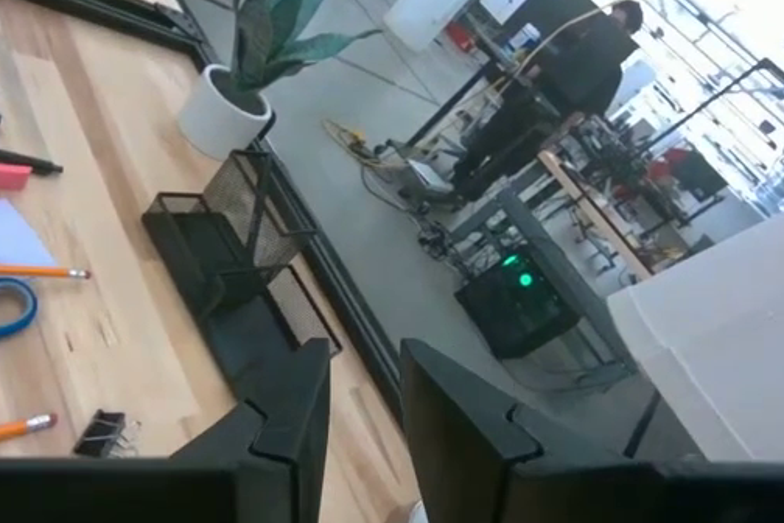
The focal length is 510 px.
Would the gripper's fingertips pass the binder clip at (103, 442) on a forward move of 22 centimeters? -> Yep
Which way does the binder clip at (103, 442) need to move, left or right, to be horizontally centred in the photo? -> right
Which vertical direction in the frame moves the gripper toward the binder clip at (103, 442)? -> down
